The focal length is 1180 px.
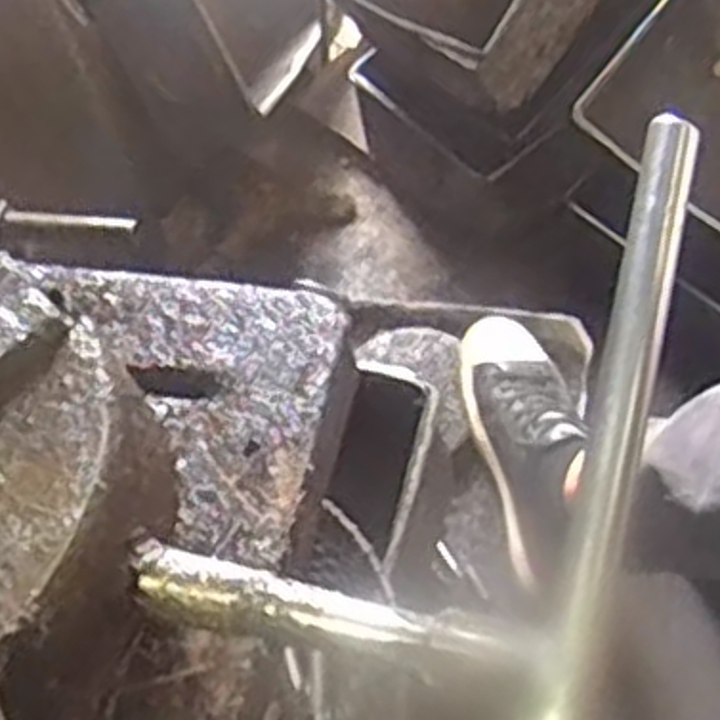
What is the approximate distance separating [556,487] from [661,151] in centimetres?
53.8

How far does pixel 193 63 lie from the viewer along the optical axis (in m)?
1.718

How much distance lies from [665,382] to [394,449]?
0.782m

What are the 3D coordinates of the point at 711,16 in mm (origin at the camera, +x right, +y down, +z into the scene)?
(474, -466, 1512)

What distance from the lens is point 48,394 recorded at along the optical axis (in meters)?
0.469

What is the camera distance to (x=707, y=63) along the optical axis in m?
1.525

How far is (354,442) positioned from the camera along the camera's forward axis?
878 millimetres

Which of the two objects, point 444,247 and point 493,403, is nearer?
point 493,403

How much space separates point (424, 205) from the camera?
1.829 m

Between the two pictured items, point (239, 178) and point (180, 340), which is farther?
point (239, 178)

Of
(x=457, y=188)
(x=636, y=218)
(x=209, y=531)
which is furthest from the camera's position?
(x=457, y=188)

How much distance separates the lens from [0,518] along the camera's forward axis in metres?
0.446

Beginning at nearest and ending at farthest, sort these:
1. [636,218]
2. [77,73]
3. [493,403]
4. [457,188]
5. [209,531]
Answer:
[636,218] < [209,531] < [493,403] < [77,73] < [457,188]

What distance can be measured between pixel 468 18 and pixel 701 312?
509mm

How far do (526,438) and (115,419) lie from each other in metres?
0.555

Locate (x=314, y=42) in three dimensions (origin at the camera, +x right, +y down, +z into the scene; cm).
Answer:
(-7.7, -52.6, 193.9)

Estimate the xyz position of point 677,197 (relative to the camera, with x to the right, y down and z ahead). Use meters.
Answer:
(0.125, -0.064, 0.451)

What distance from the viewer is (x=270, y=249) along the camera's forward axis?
1.862 metres

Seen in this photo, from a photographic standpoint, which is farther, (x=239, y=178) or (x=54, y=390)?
(x=239, y=178)

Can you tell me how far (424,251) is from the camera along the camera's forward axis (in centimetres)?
185.3

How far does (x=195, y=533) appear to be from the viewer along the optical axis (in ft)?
1.685

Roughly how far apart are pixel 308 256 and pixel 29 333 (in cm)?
138.7

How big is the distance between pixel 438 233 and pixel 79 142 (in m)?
0.646
